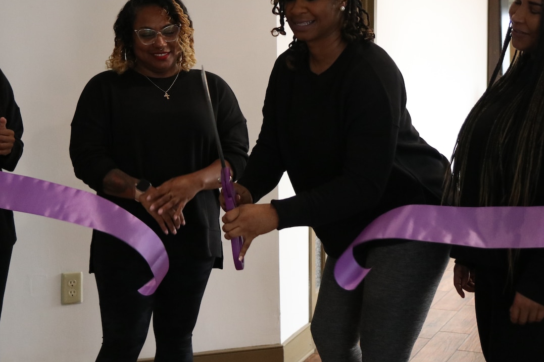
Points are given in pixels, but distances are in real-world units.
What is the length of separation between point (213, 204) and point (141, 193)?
0.30 meters

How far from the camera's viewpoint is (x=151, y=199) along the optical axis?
6.83ft

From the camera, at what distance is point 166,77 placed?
89.6 inches

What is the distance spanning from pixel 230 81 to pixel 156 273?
1.35m

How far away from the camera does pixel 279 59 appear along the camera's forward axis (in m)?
1.94

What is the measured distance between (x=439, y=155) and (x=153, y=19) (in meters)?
0.95

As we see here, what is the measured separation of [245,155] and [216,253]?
33 cm

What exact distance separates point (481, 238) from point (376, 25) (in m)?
2.70

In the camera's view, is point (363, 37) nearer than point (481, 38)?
Yes

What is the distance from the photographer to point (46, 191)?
83.0 inches

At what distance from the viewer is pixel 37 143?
2.88m

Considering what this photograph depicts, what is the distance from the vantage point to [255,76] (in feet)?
10.3

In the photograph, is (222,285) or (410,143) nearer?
(410,143)

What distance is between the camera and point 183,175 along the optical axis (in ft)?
7.22

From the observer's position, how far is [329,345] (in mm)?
1935

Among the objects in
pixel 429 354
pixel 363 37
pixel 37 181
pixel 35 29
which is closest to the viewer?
pixel 363 37

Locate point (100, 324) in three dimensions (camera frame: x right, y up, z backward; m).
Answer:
(-0.73, -0.61, -3.09)

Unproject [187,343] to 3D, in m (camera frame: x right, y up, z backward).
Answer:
(-0.27, -0.52, -2.34)

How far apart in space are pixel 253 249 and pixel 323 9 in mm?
1684

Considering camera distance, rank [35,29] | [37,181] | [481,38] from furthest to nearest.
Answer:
[481,38] → [35,29] → [37,181]

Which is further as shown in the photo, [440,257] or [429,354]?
[429,354]

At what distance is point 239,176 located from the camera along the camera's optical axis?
2.29 metres

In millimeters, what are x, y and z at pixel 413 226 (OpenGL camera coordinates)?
(333, -106, -1722)
